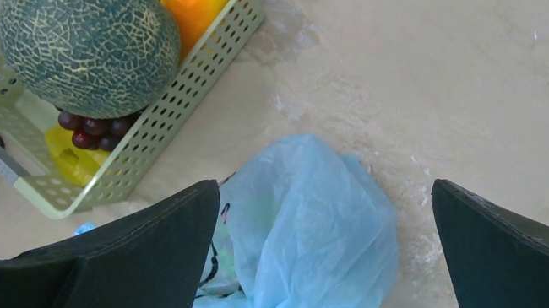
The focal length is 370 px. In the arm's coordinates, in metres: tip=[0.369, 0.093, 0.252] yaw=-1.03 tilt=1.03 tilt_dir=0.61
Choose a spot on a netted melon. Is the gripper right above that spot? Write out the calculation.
Netted melon: at (88, 39)
Where the gripper would land: (344, 196)
Gap right in the picture ≈ -0.161 m
Gap up in the picture ≈ 0.100 m
Picture right, in the arm's axes = (cos(yaw), sin(yaw)) = (cos(-1.03), sin(-1.03)) = (0.515, -0.857)
Picture up, in the arm's axes = (-sin(yaw), cos(yaw)) = (0.857, 0.515)
Move = gap right × picture right + gap up × picture up = -0.161 × (0.515, -0.857) + 0.100 × (0.857, 0.515) = (0.003, 0.189) m
New position = tip + move = (0.369, 0.093) + (0.003, 0.189) = (0.372, 0.282) m
Distance to move = √(0.003² + 0.189²) = 0.189 m
Lined up (within 0.02 m)? 0.189 ≥ 0.02, so no
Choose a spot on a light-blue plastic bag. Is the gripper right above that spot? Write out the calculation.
Light-blue plastic bag: at (309, 230)
Where the gripper would land: (344, 196)
Gap right in the picture ≈ -0.024 m
Gap up in the picture ≈ -0.024 m
Picture right, in the arm's axes = (cos(yaw), sin(yaw)) = (cos(-1.03), sin(-1.03)) = (0.515, -0.857)
Picture up, in the arm's axes = (-sin(yaw), cos(yaw)) = (0.857, 0.515)
Move = gap right × picture right + gap up × picture up = -0.024 × (0.515, -0.857) + (-0.024) × (0.857, 0.515) = (-0.033, 0.008) m
New position = tip + move = (0.369, 0.093) + (-0.033, 0.008) = (0.336, 0.101) m
Distance to move = √((-0.033)² + 0.008²) = 0.034 m
Lined up (within 0.02 m)? 0.034 ≥ 0.02, so no
